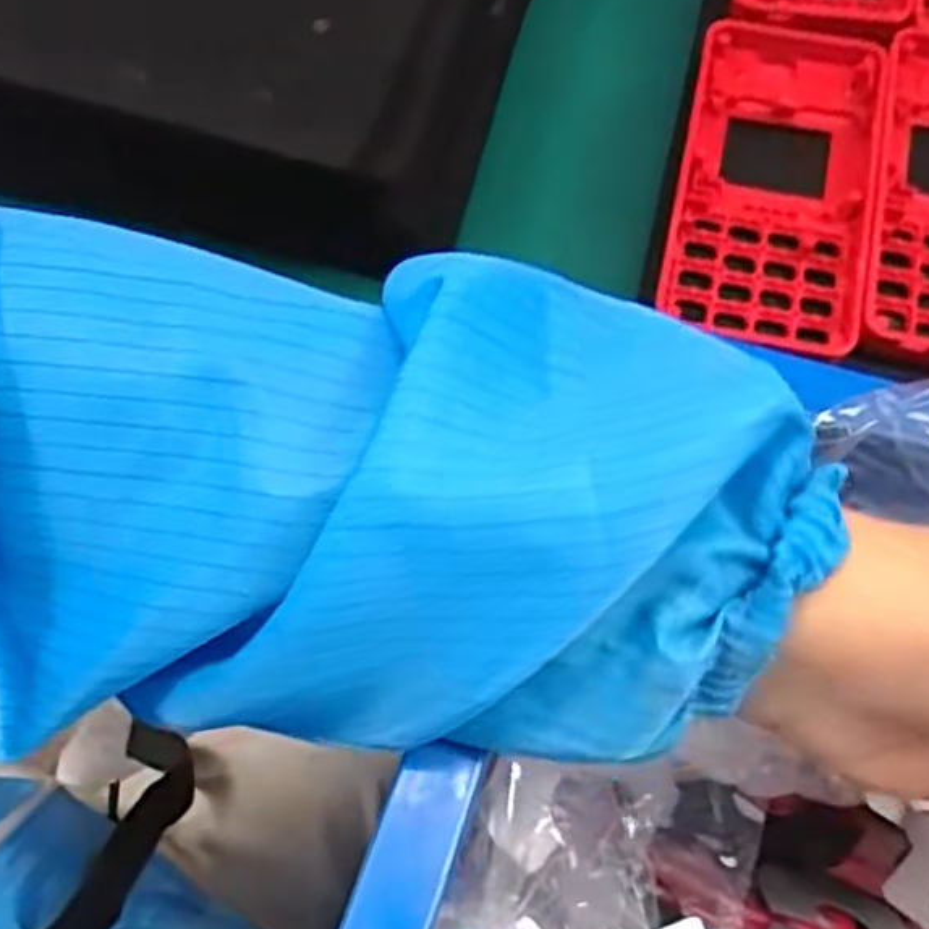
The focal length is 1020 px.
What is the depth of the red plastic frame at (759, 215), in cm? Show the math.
Opposite edges: (810, 33), (753, 345)
Real size ≈ 10.5 cm
Size in pixels = √((810 − 753)² + (345 − 33)²) = 317 px
Depth = focal length × real size / size in pixels = 1020 × 10.5 / 317 = 33.8 cm
